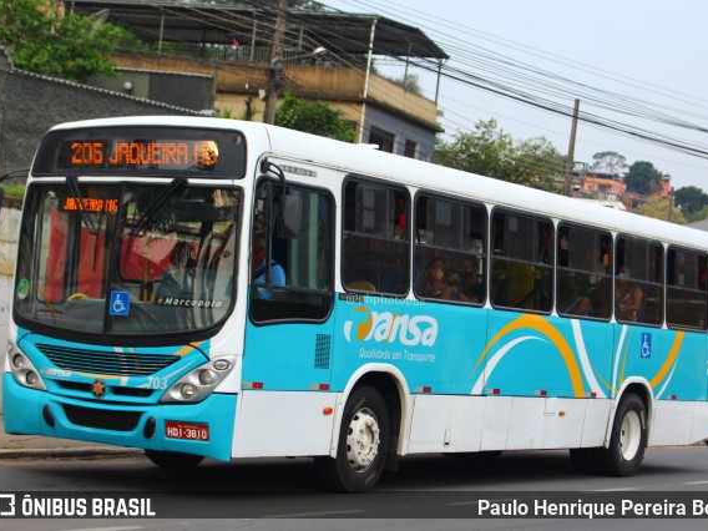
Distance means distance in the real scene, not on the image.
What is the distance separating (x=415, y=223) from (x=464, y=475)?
13.7ft

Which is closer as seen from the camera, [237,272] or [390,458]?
[237,272]

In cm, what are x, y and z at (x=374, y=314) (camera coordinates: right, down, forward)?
(19, 46, 1233)

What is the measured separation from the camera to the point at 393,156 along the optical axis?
12857 mm

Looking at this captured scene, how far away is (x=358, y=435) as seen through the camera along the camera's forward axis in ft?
39.9

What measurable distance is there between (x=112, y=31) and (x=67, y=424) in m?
31.1

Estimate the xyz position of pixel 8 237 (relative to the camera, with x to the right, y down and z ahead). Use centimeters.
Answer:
(-518, -42, 1969)

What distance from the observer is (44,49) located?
37640mm

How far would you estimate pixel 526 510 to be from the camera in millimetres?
12642

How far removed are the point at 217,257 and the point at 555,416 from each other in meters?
5.92

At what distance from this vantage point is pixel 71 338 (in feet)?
36.4

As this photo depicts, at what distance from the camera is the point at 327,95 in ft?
147

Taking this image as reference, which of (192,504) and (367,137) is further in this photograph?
(367,137)

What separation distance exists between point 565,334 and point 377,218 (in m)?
3.92

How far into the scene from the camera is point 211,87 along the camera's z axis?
3541cm

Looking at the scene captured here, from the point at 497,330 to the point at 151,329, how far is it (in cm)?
467

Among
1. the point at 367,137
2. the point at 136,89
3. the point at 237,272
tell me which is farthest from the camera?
the point at 367,137

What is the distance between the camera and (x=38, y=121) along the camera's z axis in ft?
84.0

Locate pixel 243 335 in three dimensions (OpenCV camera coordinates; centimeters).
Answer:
(-90, 58, 1077)

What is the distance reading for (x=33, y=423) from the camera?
442 inches

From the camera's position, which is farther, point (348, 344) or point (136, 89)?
point (136, 89)

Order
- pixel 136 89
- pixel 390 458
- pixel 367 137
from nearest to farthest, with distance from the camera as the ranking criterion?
1. pixel 390 458
2. pixel 136 89
3. pixel 367 137

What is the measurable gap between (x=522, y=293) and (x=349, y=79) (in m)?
30.8
